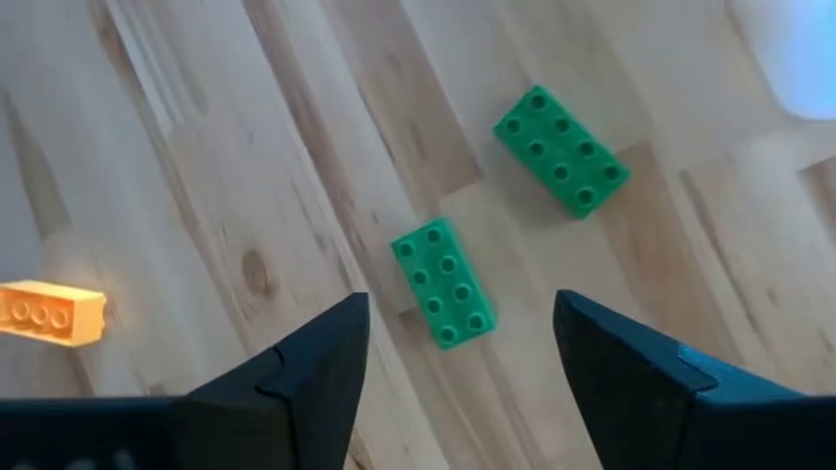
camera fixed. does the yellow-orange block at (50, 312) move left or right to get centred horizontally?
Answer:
right
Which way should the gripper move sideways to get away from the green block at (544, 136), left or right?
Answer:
left
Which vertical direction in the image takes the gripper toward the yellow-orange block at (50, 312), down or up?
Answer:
down
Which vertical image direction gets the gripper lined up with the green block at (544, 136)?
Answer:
up
